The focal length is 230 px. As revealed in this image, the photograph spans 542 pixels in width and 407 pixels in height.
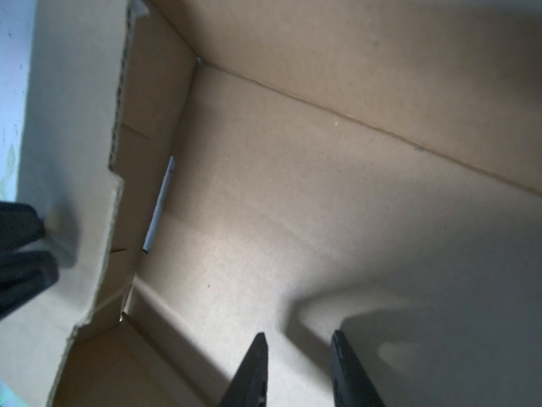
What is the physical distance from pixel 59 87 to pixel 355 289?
122 millimetres

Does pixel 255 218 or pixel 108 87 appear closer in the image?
pixel 108 87

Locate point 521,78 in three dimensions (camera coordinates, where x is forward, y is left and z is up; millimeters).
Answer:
(42, -51, 24)

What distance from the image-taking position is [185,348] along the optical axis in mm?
130

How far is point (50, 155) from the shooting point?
8.8 centimetres

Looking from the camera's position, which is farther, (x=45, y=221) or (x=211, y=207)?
(x=211, y=207)

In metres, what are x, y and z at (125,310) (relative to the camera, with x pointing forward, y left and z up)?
(0.152, 0.090, -0.063)

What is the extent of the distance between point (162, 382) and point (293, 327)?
0.083 m

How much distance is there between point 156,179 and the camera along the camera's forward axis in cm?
13.2

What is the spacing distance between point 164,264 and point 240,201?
2.42 inches

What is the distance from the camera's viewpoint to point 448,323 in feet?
0.235

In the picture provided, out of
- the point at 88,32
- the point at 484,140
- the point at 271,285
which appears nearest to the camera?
the point at 484,140

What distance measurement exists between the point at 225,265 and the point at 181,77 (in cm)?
8.8

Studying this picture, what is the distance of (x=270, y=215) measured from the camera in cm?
10.6

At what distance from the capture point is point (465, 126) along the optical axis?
0.059 meters

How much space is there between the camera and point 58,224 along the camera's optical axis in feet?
0.298

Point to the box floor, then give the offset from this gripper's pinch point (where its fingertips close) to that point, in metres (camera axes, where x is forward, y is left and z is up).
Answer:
[316,211], offset (0.004, -0.010, 0.051)

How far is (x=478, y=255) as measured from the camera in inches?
2.67
